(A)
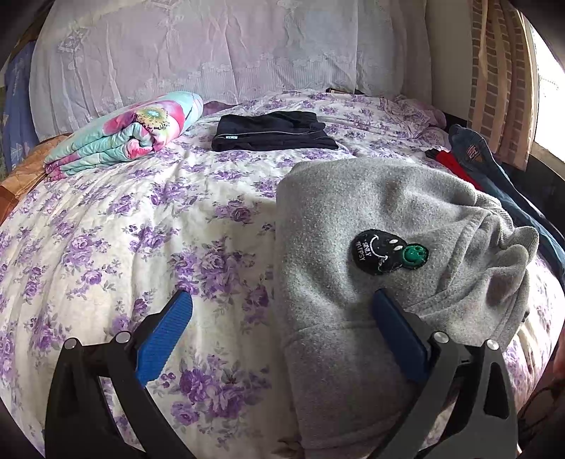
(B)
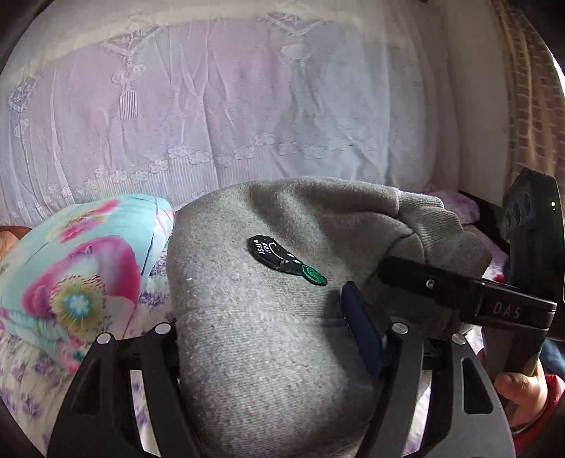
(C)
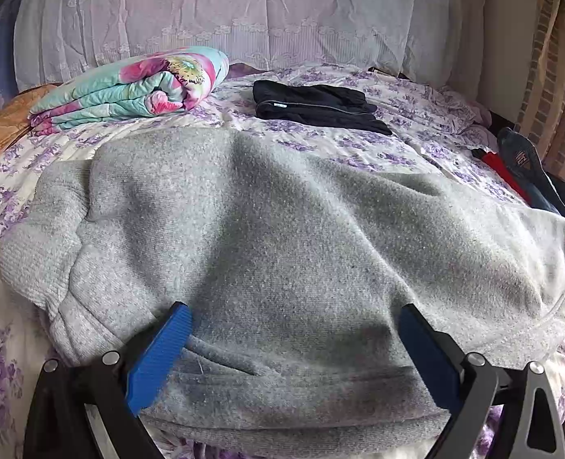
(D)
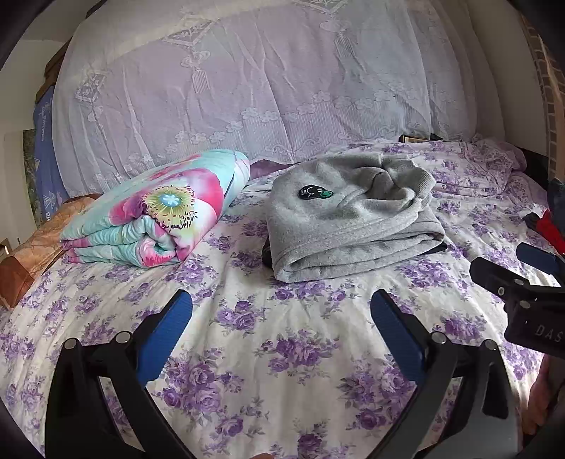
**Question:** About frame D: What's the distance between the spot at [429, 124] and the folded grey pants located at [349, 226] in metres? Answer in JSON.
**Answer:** {"estimate_m": 0.563}

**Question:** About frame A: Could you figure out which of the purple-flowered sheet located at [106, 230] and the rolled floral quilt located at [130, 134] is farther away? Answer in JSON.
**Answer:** {"estimate": "rolled floral quilt"}

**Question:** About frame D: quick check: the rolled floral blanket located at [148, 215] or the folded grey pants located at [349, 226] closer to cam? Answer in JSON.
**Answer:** {"estimate": "folded grey pants"}

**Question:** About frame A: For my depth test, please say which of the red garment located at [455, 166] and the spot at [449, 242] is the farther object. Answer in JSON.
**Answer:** {"estimate": "red garment located at [455, 166]"}

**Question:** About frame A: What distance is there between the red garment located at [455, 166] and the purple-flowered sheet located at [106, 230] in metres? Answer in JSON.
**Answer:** {"estimate_m": 0.699}

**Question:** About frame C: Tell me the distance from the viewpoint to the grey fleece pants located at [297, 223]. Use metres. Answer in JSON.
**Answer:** {"estimate_m": 0.122}

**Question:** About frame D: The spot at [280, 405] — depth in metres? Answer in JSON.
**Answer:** {"estimate_m": 0.123}

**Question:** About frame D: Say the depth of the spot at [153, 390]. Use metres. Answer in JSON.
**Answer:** {"estimate_m": 0.123}

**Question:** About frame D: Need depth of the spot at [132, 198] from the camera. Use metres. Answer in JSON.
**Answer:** {"estimate_m": 0.293}

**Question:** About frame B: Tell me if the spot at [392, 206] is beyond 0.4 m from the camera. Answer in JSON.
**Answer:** {"estimate": false}

